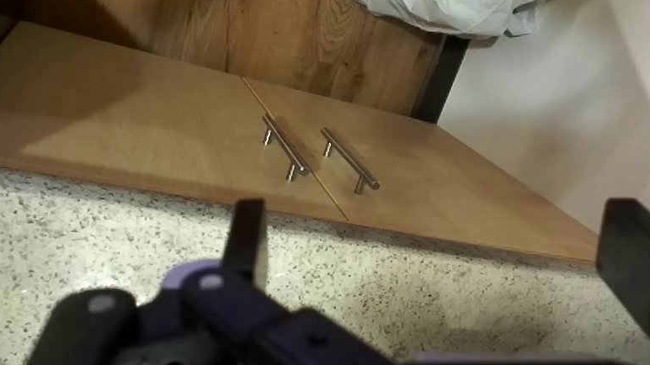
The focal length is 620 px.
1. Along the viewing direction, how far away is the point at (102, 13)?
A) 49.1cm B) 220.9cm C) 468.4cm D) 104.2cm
D
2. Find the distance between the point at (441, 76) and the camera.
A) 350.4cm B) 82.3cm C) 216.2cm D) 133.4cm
D
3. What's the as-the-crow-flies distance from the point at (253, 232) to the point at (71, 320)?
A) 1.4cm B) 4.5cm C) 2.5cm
B
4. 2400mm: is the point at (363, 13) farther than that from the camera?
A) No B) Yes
A
